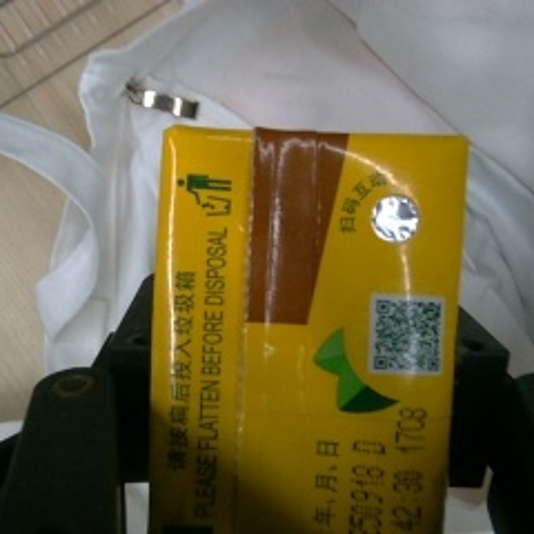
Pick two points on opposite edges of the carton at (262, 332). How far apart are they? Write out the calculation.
Physical size ≈ 4.3 cm
Edges: (153, 328), (455, 340)
Size in the image = √((455 − 153)² + (340 − 328)²) = 302 px
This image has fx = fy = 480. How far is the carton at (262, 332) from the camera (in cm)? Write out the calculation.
Distance = focal length × physical size / size in the image = 480 × 4.3 / 302 = 6.8 cm
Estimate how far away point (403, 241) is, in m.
0.067
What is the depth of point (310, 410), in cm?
6.9
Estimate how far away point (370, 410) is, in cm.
6.9
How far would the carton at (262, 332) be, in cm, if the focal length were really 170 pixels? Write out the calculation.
Distance = focal length × physical size / size in the image = 170 × 4.3 / 302 = 2.4 cm
